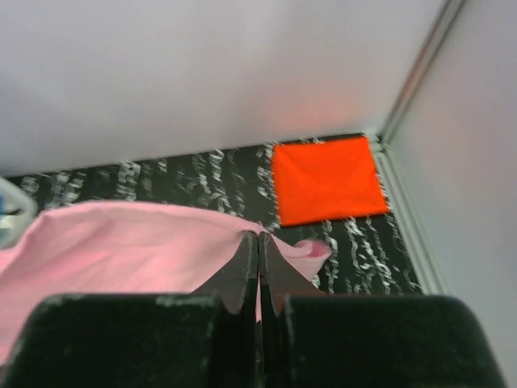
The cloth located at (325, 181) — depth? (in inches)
Approx. 28.1 in
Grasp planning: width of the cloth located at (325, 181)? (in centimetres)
Approx. 23.2 cm
